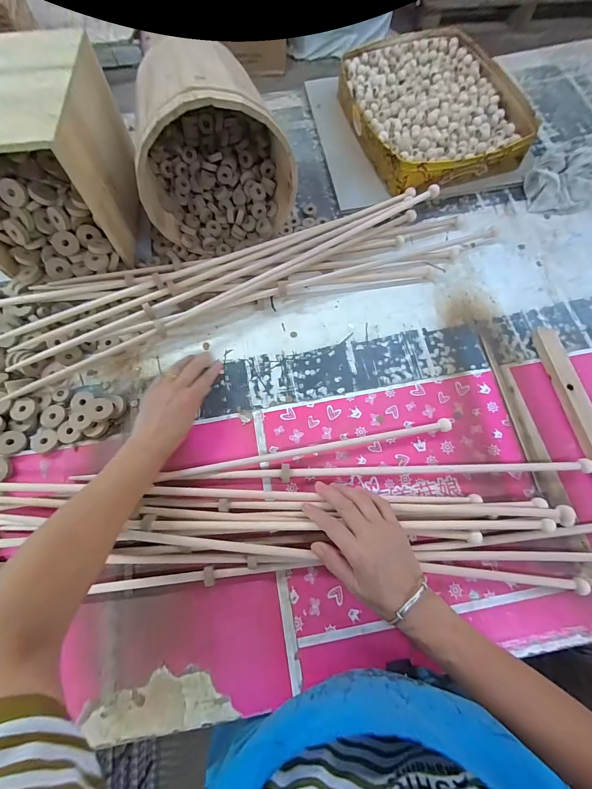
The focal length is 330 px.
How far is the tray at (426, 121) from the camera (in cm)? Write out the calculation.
Opposite edges: (356, 139), (518, 86)
Physical size ≈ 34.4 cm
Apparent size = √((518 - 356)² + (139 - 86)²) = 170 px
Distance from the camera = focal length · physical size / apparent size = 330 · 34.4 / 170 = 66.8 cm
